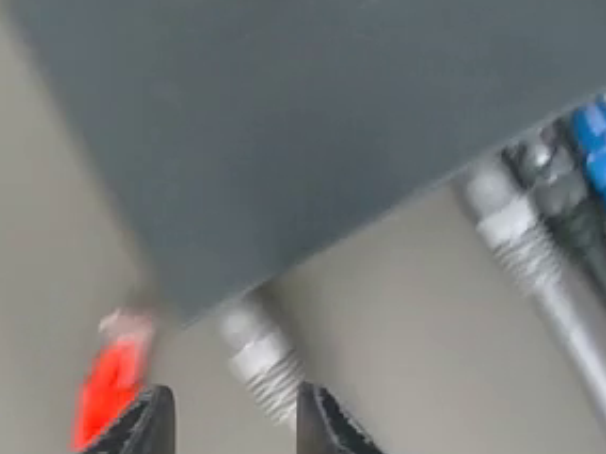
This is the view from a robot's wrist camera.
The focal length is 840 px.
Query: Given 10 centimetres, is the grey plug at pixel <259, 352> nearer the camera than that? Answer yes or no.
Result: no
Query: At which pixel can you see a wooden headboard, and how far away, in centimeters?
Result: not found
